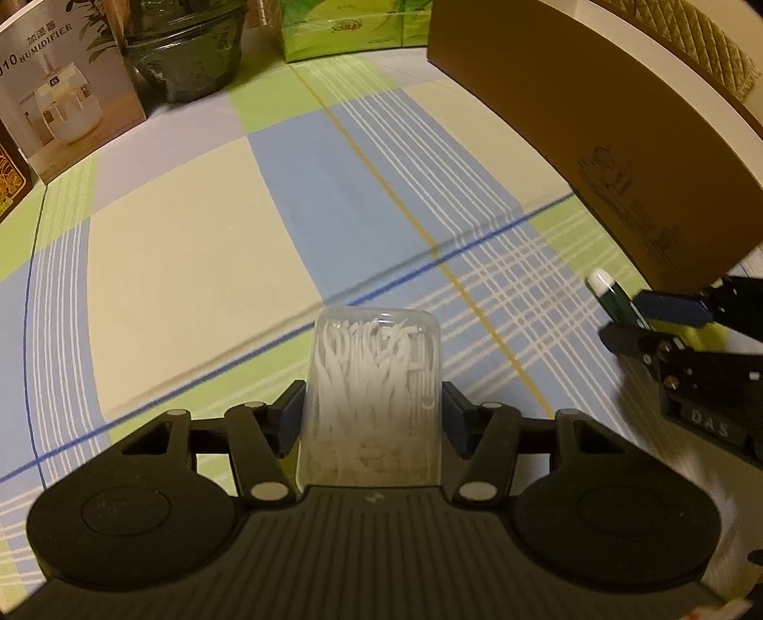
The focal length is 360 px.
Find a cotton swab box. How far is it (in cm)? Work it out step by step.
Pixel: (372, 429)
Edge pixels: (306, 397), (440, 402)
Span in pixels = √((440 - 306)² + (402 - 397)²) = 134 px
Actual span ≈ 5.2 cm
Distance = focal length × actual span / span in pixels = 360 × 5.2 / 134 = 14.0 cm
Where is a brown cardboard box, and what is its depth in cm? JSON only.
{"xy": [647, 164], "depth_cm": 16.0}
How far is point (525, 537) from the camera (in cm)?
4.6
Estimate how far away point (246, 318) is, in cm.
17.9
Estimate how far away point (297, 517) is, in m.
0.05
